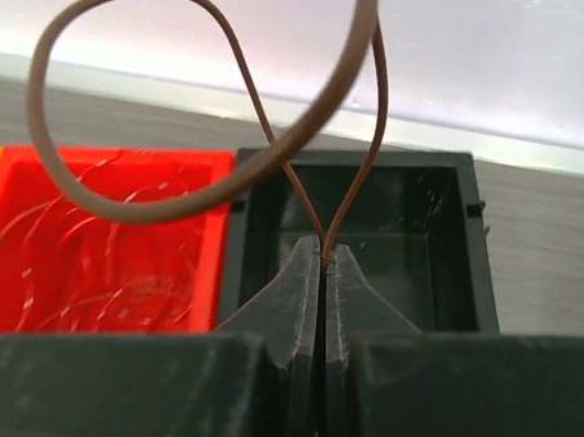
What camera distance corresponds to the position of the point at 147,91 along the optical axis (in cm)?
39.0

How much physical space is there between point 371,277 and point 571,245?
0.13 meters

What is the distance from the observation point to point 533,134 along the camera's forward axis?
35.0 cm

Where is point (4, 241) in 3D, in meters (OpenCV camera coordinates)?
(-0.137, 0.011, 0.250)

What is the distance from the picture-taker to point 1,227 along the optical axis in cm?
25.0

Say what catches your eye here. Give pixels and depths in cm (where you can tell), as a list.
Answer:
- red bin (75, 259): 29.7 cm
- brown cable (177, 29)
- black bin (426, 233): 30.1 cm

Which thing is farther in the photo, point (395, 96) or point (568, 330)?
point (395, 96)

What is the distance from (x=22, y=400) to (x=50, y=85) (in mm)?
417

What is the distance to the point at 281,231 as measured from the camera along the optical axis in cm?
31.1

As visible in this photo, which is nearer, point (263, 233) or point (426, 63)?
point (263, 233)

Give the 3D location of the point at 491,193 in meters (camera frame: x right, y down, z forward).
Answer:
(0.134, -0.017, 0.324)

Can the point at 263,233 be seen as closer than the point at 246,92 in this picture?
Yes

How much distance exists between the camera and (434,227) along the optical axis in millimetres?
288

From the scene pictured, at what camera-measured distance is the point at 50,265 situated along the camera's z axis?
0.28m

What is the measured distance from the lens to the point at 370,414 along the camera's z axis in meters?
0.03

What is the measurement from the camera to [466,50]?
0.30 meters

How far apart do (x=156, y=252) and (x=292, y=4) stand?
0.17 meters

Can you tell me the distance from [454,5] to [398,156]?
10.1cm
